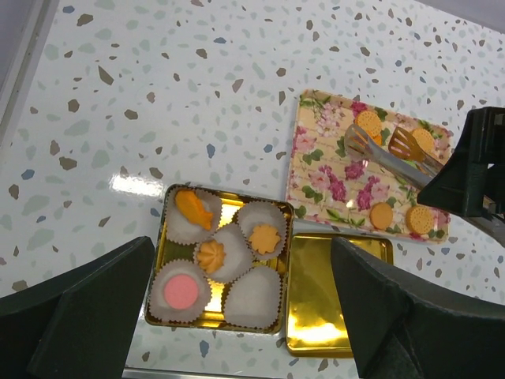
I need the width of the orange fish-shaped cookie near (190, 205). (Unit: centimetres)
Approx. 3.0 cm

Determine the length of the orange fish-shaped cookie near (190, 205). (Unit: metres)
Approx. 0.064 m

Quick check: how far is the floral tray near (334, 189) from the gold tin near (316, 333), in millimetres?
Approx. 217 mm

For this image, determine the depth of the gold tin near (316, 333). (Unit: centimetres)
Approx. 44.7 cm

